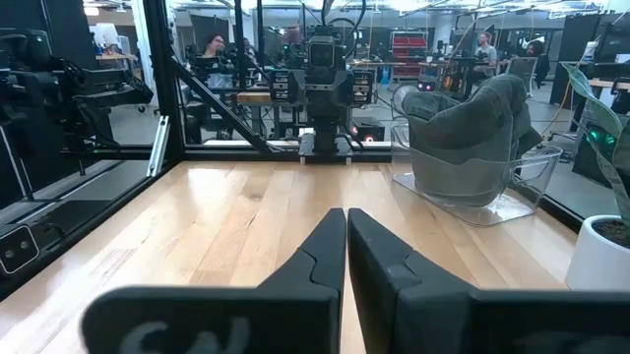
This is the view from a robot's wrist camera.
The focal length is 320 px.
| camera depth of pixel column 482, row 105 | 0.487m |
| less depth (pixel column 489, row 143 vs pixel column 45, row 37) | pixel column 489, row 143 |
| pixel column 116, row 163 depth value | 0.825m |
